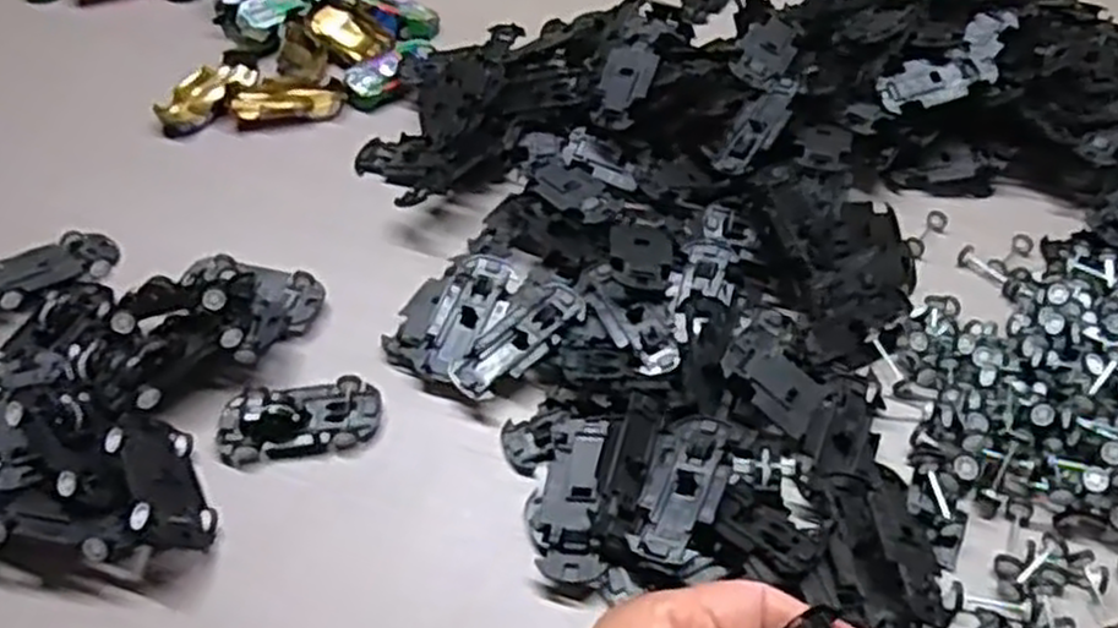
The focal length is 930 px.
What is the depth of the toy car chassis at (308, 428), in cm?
39.1
